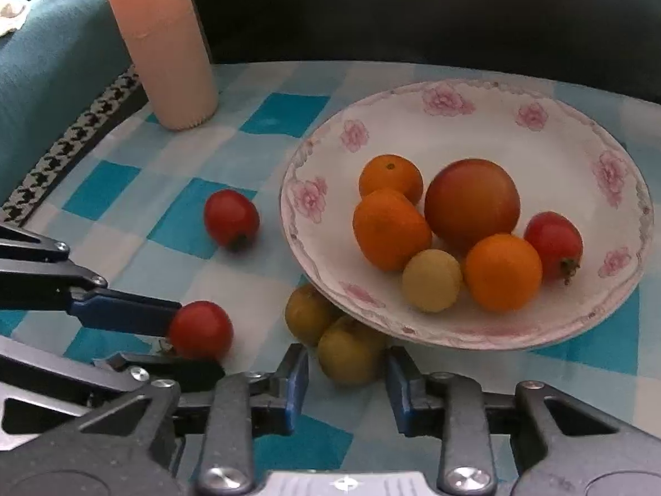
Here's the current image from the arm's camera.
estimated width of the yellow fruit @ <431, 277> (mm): 24
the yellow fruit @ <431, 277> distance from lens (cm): 16
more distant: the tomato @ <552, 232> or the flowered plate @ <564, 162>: flowered plate
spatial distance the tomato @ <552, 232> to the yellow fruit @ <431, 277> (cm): 6
